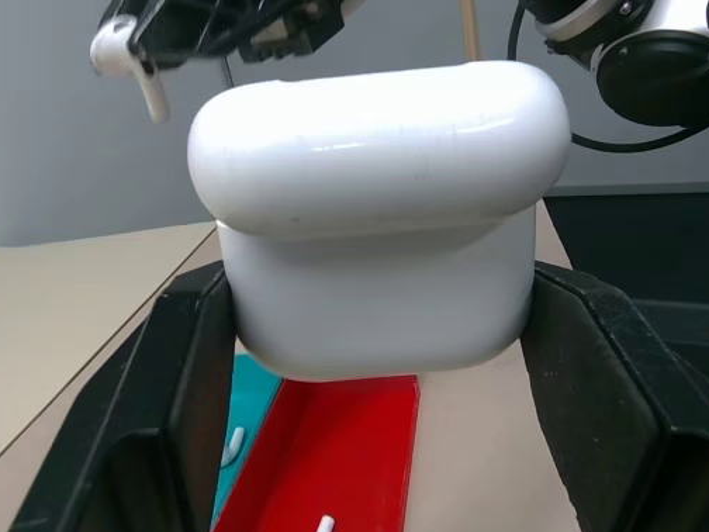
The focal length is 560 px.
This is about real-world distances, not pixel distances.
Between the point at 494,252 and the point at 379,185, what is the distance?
0.025 metres

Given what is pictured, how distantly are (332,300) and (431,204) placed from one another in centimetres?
2.3

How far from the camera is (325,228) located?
2.92 inches

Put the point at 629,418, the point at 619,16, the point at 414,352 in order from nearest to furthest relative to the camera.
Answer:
the point at 629,418 < the point at 414,352 < the point at 619,16

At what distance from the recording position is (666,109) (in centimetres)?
29.2

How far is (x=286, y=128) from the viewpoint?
6.9 centimetres

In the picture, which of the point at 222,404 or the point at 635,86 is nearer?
the point at 222,404

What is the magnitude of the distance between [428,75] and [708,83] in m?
0.264

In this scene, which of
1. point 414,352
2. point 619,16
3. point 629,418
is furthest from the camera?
point 619,16

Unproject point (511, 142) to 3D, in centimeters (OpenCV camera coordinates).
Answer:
(2.0, -1.5, 7.0)

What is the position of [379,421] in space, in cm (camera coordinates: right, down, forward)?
(1.3, 8.5, 30.8)

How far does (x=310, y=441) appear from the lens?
0.997 feet

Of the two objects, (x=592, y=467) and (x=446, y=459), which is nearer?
(x=592, y=467)

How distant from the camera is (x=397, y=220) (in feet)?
0.241

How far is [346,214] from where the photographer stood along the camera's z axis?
7.2 centimetres

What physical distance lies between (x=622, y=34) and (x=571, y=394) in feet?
0.862

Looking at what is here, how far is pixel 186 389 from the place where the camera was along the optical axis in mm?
63

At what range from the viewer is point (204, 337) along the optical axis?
72 mm

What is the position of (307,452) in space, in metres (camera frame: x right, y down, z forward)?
(-0.025, 0.099, 0.296)

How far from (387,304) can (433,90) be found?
3.3 centimetres

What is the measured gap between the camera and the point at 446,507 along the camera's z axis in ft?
0.823
